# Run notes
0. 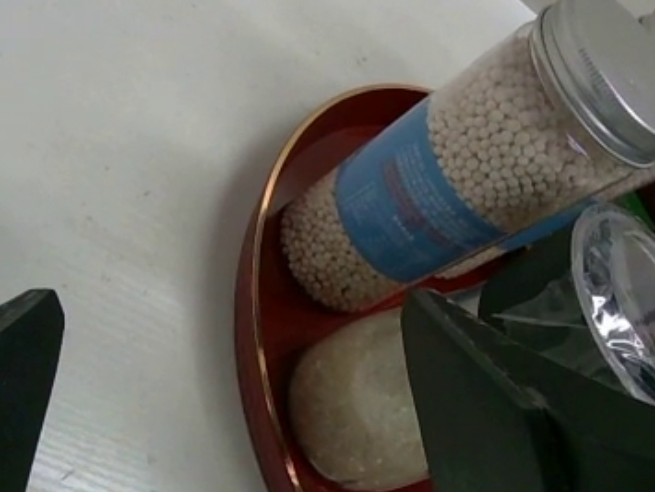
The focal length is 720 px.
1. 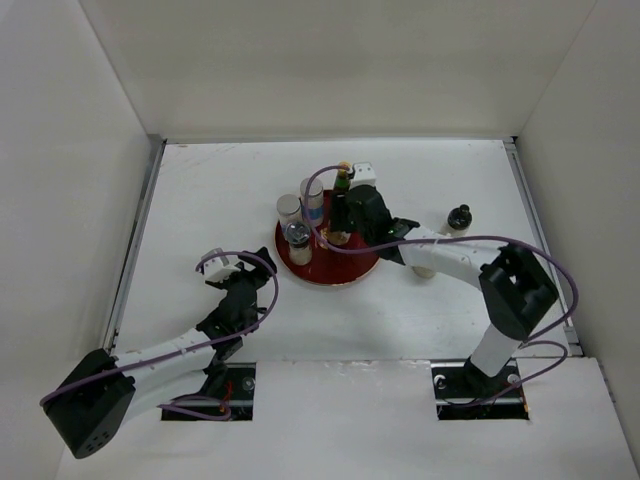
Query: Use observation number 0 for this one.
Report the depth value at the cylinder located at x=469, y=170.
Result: 238 mm
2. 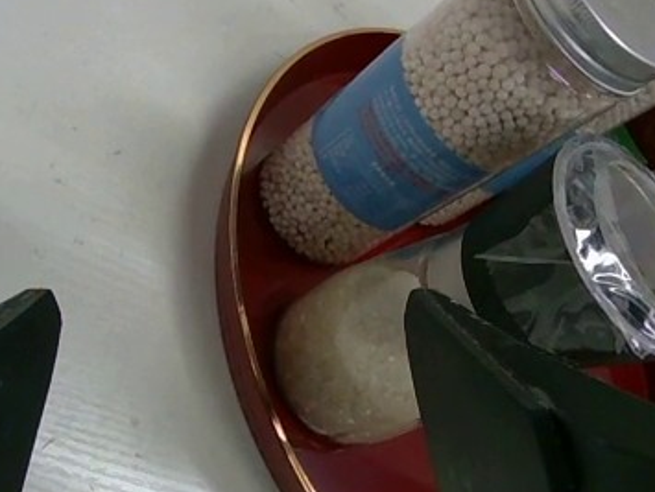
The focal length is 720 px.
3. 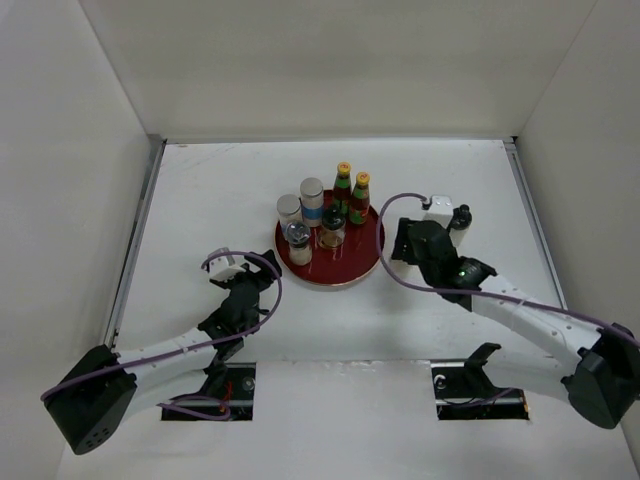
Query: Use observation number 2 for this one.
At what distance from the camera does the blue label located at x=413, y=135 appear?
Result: 236 mm
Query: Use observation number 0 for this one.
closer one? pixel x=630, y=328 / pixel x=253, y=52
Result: pixel x=630, y=328
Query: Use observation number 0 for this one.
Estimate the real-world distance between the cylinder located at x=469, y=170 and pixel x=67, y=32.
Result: 171 mm
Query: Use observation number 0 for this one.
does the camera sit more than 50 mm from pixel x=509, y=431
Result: yes
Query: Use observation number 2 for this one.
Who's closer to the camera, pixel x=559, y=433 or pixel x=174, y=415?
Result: pixel x=559, y=433
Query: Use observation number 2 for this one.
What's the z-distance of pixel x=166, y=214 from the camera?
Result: 270 mm
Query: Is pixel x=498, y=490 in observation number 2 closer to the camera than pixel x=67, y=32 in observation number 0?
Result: yes
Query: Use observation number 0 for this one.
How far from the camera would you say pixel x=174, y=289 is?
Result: 269 mm
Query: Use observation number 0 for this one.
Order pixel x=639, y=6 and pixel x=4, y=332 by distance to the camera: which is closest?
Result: pixel x=4, y=332
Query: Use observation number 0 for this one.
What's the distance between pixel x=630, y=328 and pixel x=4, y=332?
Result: 149 mm
